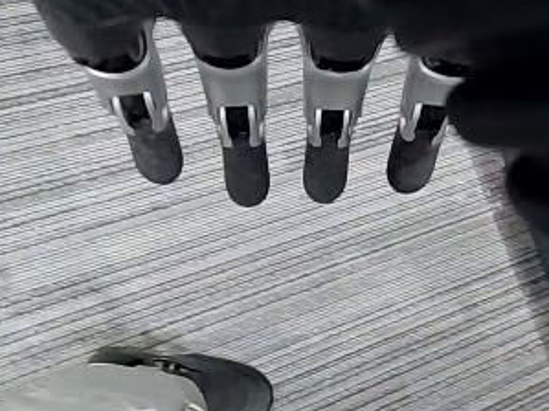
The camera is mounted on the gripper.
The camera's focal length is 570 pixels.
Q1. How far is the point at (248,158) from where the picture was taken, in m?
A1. It's about 0.175 m away.

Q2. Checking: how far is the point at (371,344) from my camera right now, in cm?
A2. Maybe 58.2 cm.

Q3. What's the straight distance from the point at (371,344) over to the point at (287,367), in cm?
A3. Approximately 9.3 cm.

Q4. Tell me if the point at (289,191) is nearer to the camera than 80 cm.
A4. Yes

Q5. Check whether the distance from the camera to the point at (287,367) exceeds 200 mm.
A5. Yes

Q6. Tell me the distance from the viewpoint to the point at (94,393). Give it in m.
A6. I'd estimate 0.254 m.

